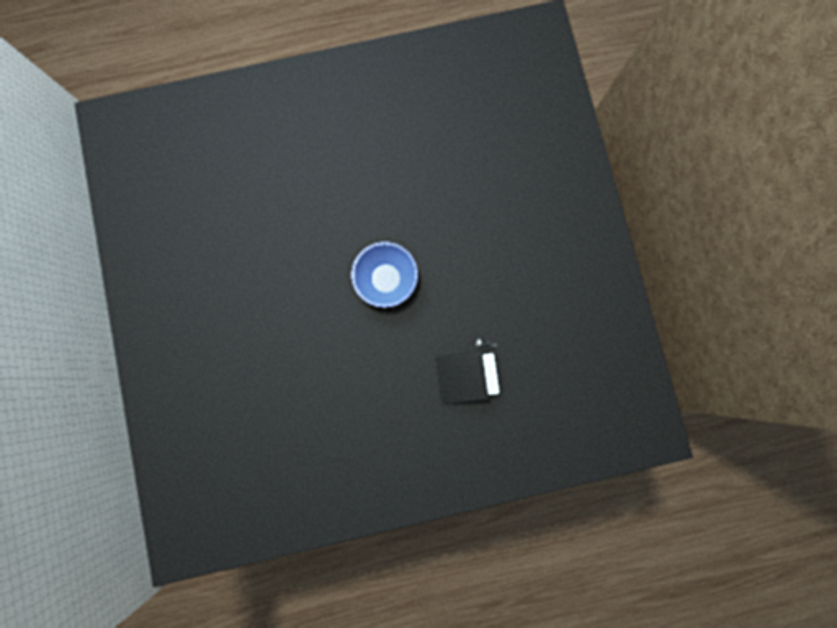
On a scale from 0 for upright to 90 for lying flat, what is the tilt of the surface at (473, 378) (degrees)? 72°
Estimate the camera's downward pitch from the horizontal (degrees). 83°
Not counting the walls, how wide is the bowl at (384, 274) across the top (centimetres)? 9.7 cm
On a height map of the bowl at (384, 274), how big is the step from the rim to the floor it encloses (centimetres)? 3.4 cm
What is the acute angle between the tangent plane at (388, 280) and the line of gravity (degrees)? 88°
